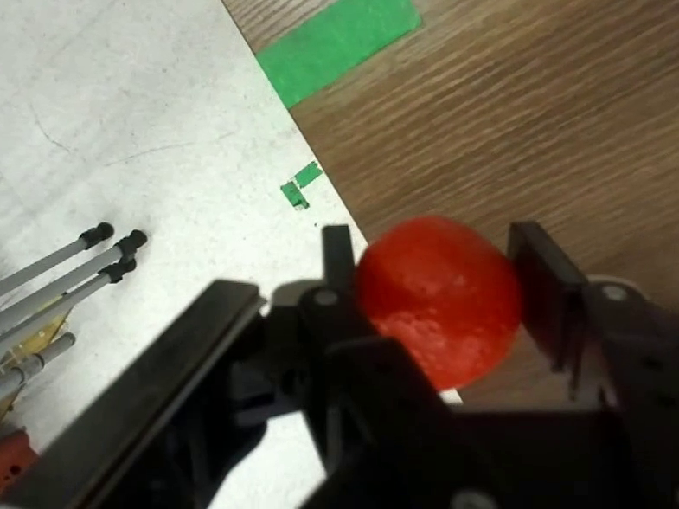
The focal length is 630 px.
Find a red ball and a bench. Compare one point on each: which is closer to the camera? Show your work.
Red ball: at (442, 305), depth ≈ 14.8 cm
Bench: at (637, 103), depth ≈ 21.2 cm
Depths: 14.8 < 21.2
Closer to the camera: red ball
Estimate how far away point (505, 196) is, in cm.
22.7
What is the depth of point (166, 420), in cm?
9.1
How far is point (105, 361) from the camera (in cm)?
103.7
